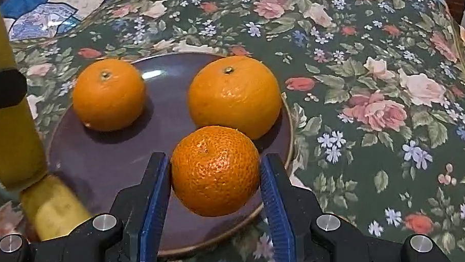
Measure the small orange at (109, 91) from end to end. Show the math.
Real size ≈ 6.0 cm
Endpoints: (109, 59), (109, 131)
Size in the image = 131 - 59 = 72 px
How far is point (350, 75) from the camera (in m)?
0.304
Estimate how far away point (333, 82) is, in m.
0.298
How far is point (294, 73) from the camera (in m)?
0.313
